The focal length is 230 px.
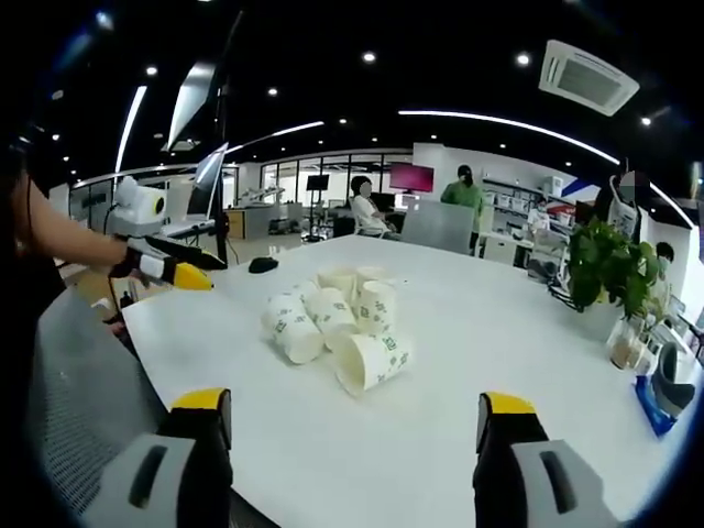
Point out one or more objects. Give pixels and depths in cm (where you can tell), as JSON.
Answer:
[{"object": "grey mesh chair", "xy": [77, 374]}, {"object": "white table", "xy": [495, 330], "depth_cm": 40.2}, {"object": "potted plant", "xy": [611, 270]}]

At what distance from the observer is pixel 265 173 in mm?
5357

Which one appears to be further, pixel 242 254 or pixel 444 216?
pixel 242 254

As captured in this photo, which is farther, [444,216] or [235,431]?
[444,216]

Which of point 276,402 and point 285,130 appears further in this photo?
point 285,130

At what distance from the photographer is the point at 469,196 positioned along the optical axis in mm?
2074

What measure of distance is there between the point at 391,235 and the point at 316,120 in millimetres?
3222

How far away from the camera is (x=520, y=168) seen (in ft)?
12.042

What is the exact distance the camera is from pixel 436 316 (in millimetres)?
456

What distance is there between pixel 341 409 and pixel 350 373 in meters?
0.052

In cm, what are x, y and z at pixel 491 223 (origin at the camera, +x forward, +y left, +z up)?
(263.3, -184.5, 81.2)

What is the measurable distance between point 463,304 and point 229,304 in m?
0.538

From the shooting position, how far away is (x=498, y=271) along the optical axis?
33.25 inches

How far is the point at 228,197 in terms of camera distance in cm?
508.0

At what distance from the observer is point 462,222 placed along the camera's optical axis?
1263 millimetres

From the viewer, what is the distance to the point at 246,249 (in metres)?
4.164

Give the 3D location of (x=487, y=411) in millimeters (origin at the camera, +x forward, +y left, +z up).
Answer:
(78, -59, -56)

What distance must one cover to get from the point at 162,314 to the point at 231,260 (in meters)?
3.528
